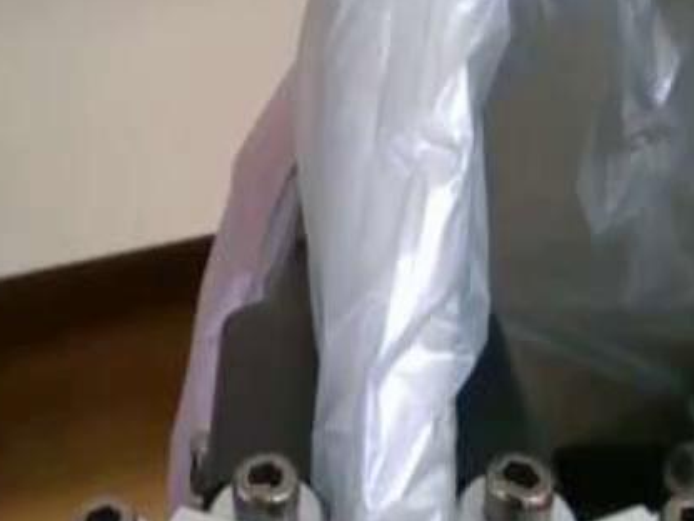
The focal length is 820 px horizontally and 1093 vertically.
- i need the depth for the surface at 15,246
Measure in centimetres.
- 31.2 cm
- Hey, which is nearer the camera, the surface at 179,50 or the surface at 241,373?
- the surface at 241,373
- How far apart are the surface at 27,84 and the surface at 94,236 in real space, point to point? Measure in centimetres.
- 6.0 cm
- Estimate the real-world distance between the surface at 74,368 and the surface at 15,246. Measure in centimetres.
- 28.5 cm
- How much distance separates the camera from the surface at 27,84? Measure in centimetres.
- 28.0 cm
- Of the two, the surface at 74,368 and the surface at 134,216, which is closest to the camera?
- the surface at 134,216
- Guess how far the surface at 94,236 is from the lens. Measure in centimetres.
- 32.4 cm
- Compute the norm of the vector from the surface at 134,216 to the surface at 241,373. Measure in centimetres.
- 22.5 cm
